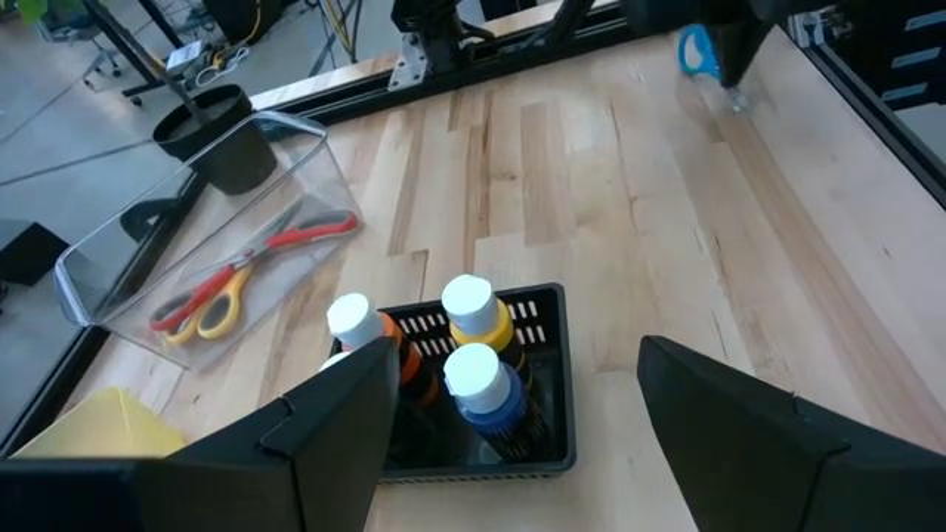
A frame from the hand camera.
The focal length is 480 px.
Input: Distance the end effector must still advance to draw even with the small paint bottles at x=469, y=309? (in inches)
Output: about 4.7 inches
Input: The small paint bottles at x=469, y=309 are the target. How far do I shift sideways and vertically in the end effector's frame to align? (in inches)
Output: left 0.6 inches / down 1.7 inches
